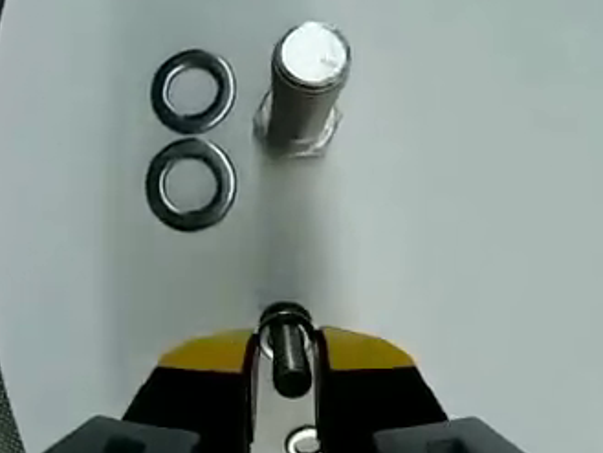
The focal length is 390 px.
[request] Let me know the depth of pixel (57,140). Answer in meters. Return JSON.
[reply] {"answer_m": 0.143}
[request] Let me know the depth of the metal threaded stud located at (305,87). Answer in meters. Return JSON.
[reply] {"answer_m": 0.085}
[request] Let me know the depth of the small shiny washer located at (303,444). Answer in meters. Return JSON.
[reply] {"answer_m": 0.152}
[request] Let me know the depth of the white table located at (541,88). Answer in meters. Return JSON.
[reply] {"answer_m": 0.160}
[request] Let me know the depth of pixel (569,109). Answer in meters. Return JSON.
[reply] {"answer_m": 0.162}
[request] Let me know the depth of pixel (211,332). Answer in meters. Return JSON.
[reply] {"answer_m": 0.149}
